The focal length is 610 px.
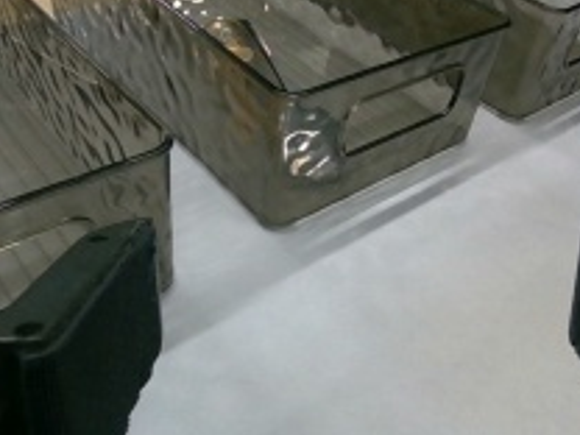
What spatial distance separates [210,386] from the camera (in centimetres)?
22.8

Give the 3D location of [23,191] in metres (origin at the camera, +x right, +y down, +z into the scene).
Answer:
(-0.125, -0.013, 0.292)

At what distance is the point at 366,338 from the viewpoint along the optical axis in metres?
0.25

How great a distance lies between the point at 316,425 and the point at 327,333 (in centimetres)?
4.1

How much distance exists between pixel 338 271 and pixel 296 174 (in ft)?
0.16

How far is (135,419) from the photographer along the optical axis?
0.21m

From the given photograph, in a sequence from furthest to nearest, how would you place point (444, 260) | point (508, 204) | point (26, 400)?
point (508, 204) > point (444, 260) > point (26, 400)

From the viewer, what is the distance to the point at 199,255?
275 mm

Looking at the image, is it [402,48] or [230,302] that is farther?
[402,48]

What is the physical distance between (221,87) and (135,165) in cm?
8.5

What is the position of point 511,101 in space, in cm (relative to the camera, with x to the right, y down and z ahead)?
(13.9, -7.3, 37.2)

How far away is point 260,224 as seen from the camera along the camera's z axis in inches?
11.53

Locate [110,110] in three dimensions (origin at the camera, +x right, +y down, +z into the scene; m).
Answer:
(-0.072, -0.043, 0.245)

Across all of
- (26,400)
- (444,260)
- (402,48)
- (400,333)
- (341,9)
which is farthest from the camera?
(341,9)

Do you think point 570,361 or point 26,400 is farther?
point 570,361

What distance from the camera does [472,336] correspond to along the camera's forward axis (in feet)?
0.83

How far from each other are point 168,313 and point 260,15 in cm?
27.9

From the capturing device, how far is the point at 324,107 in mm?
252

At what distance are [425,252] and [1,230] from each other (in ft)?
0.60

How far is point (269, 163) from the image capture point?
0.868ft

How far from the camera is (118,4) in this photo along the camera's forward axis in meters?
0.33

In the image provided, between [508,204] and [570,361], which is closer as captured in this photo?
[570,361]

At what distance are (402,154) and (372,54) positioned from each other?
0.369 feet
